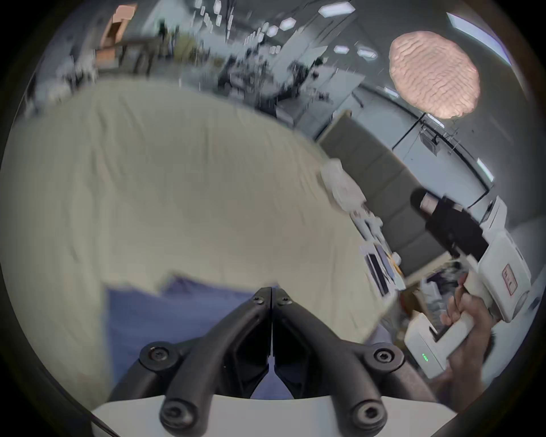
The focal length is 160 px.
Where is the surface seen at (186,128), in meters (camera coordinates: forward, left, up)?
(0.358, 0.239, 0.249)

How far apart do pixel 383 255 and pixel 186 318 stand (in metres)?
0.731

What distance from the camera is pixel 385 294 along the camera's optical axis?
41.9 cm

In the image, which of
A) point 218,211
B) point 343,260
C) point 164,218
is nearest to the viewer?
point 164,218

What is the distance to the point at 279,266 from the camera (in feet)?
0.900

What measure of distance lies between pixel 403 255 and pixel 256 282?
819 millimetres

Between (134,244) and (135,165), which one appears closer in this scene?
(134,244)

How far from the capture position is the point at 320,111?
2541 mm

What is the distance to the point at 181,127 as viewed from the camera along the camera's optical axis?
0.350m

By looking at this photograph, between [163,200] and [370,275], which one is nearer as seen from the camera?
[163,200]

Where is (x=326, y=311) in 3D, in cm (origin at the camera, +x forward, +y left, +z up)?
(26.3, -10.2, -17.6)

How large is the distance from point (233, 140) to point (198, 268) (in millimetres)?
410

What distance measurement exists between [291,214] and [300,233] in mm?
54

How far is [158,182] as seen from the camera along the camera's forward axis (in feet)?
0.741

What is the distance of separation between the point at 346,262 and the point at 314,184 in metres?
0.328

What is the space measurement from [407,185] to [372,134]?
406mm

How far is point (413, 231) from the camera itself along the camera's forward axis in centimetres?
61.5

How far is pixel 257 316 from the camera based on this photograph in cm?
7.5

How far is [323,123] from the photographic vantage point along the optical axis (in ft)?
7.982

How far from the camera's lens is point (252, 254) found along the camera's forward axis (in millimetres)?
259

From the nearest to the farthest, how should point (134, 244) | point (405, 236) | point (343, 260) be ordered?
point (134, 244), point (343, 260), point (405, 236)

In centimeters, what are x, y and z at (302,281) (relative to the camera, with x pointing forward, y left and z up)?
(28.1, -5.4, -11.5)

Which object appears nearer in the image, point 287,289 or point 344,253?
point 287,289
